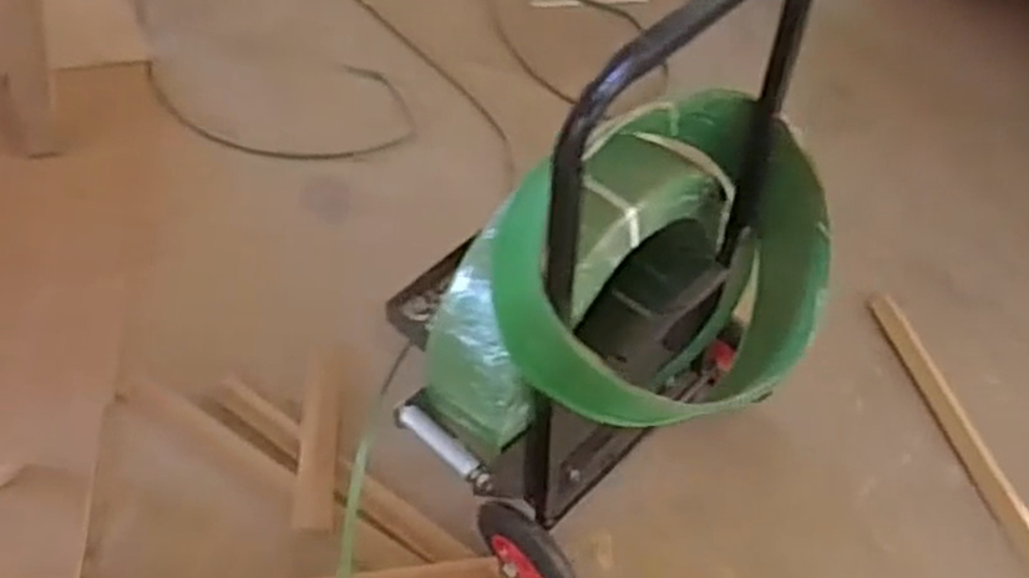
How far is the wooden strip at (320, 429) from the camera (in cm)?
170.9
